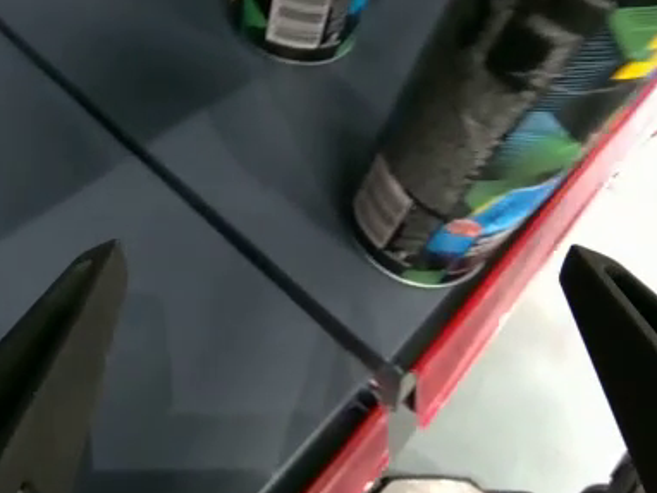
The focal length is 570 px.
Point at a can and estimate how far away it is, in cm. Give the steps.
Pixel: (296, 6)
Edge pixels: (231, 16), (362, 16)
Size in the image = 362 − 231 = 131 px
Real size ≈ 6.4 cm
Depth = focal length × real size ÷ size in the image = 570 × 6.4 ÷ 131 = 27.8 cm
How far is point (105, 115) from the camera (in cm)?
24.6
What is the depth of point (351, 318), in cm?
22.4
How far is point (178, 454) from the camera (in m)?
0.188
